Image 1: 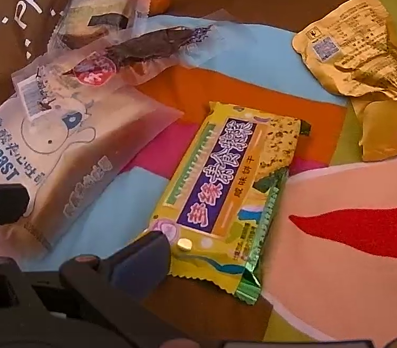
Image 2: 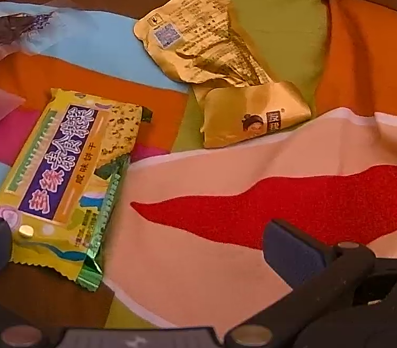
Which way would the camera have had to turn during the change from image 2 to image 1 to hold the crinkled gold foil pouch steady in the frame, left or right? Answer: Right
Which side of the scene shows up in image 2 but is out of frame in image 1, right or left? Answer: Right
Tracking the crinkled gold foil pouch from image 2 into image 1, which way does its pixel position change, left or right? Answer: Right
